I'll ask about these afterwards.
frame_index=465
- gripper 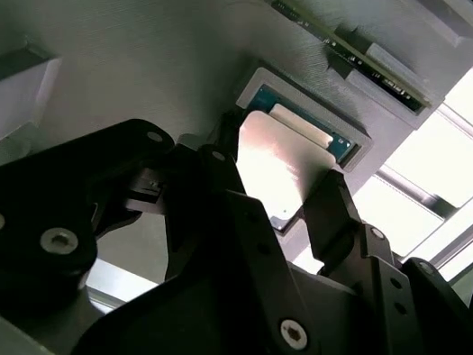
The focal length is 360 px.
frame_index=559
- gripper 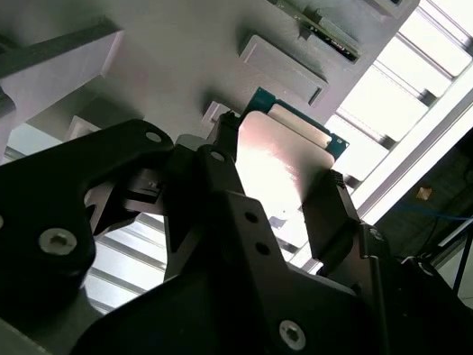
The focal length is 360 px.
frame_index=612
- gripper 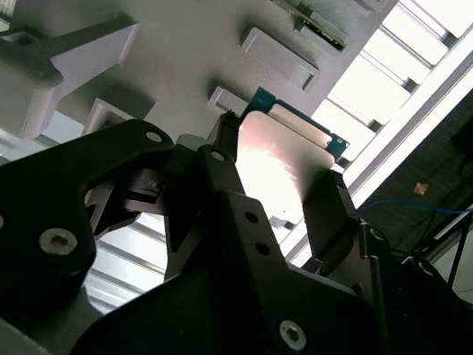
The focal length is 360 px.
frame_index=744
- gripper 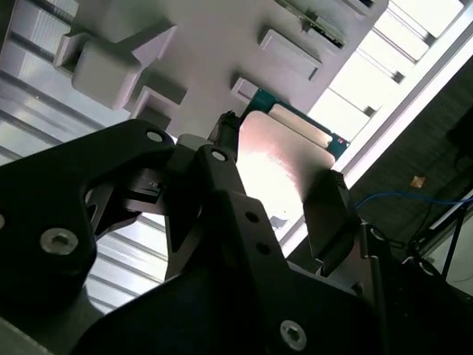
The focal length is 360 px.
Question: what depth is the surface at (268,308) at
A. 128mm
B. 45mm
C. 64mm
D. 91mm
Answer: C. 64mm

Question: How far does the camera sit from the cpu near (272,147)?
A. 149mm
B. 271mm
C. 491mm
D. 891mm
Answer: A. 149mm

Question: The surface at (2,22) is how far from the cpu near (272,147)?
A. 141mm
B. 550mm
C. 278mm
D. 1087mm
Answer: C. 278mm

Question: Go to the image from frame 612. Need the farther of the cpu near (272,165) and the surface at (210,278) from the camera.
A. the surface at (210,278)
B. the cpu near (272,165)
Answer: B. the cpu near (272,165)

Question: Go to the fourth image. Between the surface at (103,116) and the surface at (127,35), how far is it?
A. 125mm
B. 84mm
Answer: B. 84mm

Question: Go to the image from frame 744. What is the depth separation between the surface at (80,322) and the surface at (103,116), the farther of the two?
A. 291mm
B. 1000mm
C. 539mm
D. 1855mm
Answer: A. 291mm

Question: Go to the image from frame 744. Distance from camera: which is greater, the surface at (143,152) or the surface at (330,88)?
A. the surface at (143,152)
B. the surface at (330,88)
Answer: B. the surface at (330,88)

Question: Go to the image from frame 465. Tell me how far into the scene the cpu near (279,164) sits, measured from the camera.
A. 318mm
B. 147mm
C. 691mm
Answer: B. 147mm

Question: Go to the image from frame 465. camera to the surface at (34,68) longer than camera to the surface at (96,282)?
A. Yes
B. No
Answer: B. No

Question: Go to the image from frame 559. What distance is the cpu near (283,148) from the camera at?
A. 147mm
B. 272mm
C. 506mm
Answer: A. 147mm

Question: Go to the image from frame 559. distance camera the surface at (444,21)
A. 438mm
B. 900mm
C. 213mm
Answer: C. 213mm

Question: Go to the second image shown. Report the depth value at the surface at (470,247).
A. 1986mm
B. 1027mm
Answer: B. 1027mm

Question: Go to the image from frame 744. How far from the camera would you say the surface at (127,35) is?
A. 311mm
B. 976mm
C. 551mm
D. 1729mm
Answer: A. 311mm

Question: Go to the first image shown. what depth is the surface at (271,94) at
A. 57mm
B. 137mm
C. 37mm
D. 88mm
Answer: B. 137mm

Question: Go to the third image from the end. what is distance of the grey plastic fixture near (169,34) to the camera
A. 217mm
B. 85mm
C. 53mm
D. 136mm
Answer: A. 217mm

